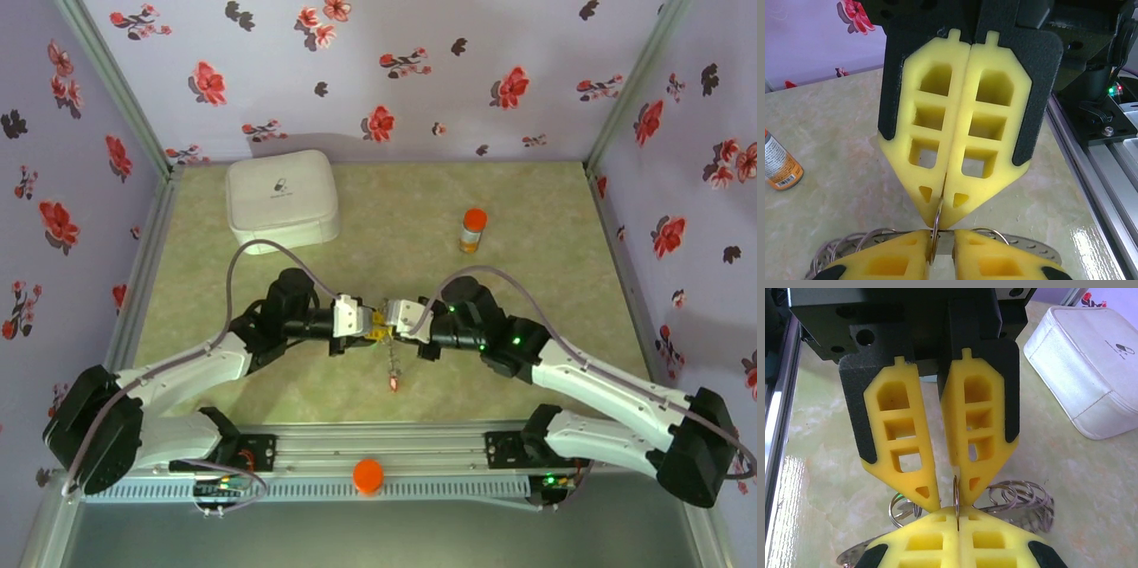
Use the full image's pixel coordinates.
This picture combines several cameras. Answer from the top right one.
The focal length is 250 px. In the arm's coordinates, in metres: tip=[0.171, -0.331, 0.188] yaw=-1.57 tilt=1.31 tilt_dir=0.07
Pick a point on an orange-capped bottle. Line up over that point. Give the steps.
Orange-capped bottle: pixel (771, 158)
Spot straight below the gripper: (941, 225)
Offset right in the picture ≈ -0.284 m
Offset up in the picture ≈ 0.188 m
Picture right, in the arm's axes = (cos(yaw), sin(yaw)) = (cos(-1.57), sin(-1.57)) = (0.001, -1.000)
Picture up, in the arm's axes = (-sin(yaw), cos(yaw)) = (1.000, 0.001)
Move = offset right × picture right + offset up × picture up = -0.284 × (0.001, -1.000) + 0.188 × (1.000, 0.001) = (0.188, 0.284) m
Goal = tip + move = (0.171, -0.331) + (0.188, 0.284) = (0.359, -0.047) m
Length of the move = √(0.188² + 0.284²) = 0.341 m
Lined up before the move (within 0.02 m)? 0.341 ≥ 0.02, so no
